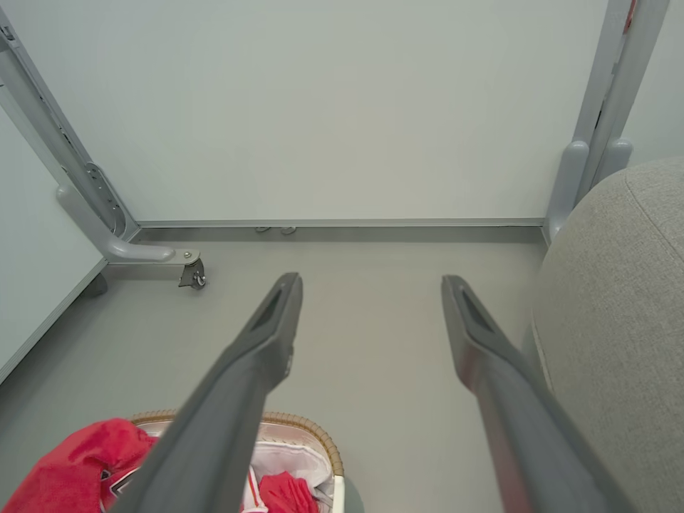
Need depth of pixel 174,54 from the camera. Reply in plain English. It's roughly 62.3 centimetres from the lens.
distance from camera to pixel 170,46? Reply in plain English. About 61.6 centimetres.
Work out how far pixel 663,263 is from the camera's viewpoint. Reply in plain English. Approximately 24.7 centimetres.
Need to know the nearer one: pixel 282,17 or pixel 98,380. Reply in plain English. Pixel 282,17 is nearer.
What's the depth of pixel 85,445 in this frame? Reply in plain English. About 35.2 centimetres.
